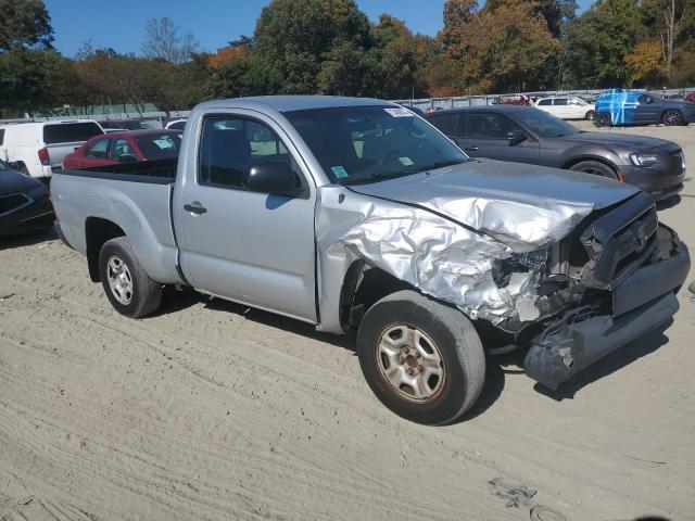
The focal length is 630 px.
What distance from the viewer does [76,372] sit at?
4.79m

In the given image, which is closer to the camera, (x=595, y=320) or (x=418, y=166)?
(x=595, y=320)

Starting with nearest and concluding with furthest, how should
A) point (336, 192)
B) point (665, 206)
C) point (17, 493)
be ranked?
point (17, 493), point (336, 192), point (665, 206)

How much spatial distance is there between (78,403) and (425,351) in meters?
2.42

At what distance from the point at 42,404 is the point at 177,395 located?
3.00 feet

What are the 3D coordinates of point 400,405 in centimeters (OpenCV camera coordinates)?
(32, 87, 379)

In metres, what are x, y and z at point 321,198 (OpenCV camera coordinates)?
(-0.16, -0.40, 4.00)

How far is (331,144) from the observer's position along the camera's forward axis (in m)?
4.36

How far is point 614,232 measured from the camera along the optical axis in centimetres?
351

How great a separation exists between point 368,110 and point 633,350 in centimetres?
265

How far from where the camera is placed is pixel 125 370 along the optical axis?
4777 mm

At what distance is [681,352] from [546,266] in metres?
1.78

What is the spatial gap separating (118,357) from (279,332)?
1292mm

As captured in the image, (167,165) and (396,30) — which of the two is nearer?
(167,165)

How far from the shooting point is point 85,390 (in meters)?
4.49

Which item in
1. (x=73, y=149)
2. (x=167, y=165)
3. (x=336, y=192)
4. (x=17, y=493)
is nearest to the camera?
(x=17, y=493)

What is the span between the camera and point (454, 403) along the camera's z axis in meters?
3.52

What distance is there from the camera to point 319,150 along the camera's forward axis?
4254 mm

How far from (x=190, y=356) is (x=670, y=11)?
222 feet

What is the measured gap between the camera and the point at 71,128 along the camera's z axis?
50.8ft

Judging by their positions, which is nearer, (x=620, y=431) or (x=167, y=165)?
(x=620, y=431)

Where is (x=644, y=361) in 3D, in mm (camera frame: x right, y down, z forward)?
(2072, 708, 4402)

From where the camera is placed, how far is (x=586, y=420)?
12.2 ft
